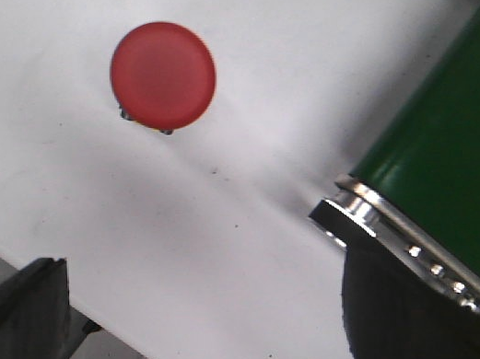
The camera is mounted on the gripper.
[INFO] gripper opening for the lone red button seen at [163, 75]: 3.8 cm.
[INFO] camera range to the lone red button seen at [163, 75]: 16.0 cm.
